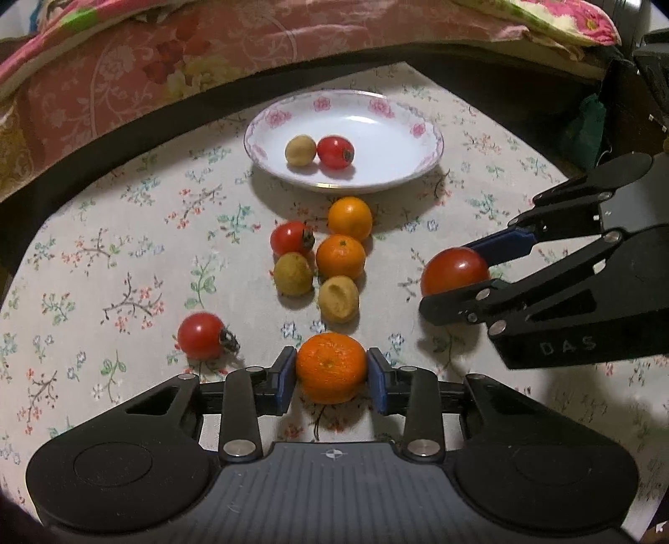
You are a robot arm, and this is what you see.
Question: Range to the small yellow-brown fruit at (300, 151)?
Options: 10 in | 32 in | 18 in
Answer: 10 in

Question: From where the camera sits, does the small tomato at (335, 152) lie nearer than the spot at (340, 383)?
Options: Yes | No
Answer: No

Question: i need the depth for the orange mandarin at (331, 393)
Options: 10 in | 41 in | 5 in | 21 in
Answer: 5 in

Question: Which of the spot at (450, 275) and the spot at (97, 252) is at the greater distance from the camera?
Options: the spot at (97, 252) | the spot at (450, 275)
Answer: the spot at (97, 252)

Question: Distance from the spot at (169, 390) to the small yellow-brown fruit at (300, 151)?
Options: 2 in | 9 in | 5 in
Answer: 9 in

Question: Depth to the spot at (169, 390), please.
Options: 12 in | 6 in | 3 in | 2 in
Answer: 3 in

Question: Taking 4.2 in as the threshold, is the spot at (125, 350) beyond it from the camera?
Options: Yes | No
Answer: Yes

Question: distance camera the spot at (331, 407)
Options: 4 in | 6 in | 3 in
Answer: 6 in

